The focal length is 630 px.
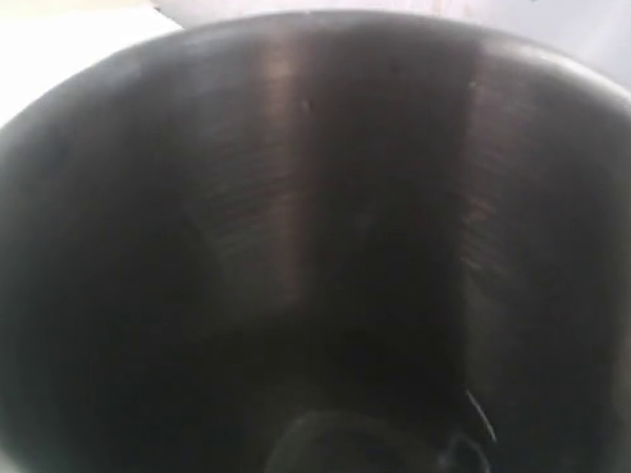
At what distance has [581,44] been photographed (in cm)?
55.8

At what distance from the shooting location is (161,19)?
100.9 centimetres

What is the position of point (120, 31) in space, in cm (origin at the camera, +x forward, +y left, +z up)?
(95.4, 29.7, 31.4)

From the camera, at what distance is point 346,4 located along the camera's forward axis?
0.760 metres

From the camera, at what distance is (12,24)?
94.1 cm

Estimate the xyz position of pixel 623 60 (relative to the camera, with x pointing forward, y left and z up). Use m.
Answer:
(0.535, -0.265, 0.152)

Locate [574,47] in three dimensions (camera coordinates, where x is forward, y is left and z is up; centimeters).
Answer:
(56.5, -23.5, 17.2)

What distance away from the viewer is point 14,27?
3.058 ft

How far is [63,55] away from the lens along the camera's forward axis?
863 millimetres

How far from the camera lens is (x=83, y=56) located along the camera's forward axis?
0.863 meters

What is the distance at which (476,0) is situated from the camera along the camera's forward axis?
624 mm

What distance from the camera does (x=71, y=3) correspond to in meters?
1.040
